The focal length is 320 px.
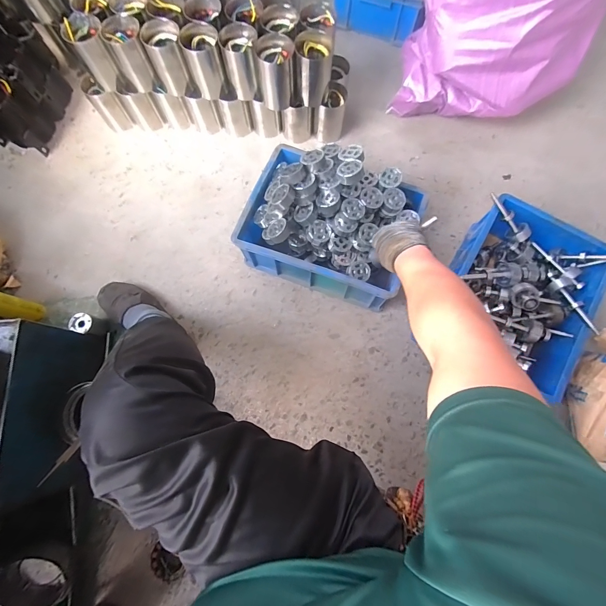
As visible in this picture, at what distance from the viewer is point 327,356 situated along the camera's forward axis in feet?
2.682

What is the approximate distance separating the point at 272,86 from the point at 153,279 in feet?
1.907

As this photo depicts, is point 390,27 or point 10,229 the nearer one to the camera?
point 10,229

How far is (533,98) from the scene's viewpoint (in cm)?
87.5

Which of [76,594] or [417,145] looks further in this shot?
[417,145]

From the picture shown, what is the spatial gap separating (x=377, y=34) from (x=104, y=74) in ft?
2.753

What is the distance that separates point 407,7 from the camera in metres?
0.964

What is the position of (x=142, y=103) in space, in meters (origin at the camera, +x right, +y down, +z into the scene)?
(-0.449, -0.558, 0.902)

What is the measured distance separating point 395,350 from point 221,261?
516 millimetres

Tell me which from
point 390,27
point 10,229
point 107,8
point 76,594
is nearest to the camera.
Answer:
point 76,594

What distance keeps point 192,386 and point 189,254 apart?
544mm

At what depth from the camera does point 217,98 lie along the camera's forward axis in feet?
2.861

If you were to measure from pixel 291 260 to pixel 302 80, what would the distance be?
45.9 cm

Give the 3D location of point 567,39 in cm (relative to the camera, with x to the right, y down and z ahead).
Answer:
(63.7, -63.3, 77.6)

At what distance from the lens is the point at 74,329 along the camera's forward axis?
0.757m

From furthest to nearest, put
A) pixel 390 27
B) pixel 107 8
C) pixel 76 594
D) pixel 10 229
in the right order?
pixel 390 27 > pixel 10 229 > pixel 107 8 > pixel 76 594

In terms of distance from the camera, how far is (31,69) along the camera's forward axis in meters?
0.893

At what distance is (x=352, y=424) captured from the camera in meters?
0.782

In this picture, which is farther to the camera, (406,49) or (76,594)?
(406,49)

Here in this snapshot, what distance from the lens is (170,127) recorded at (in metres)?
0.982

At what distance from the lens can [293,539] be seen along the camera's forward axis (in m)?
0.351

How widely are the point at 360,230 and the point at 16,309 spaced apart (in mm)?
831

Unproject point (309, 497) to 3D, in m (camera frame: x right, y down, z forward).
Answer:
(0.008, 0.230, 0.382)
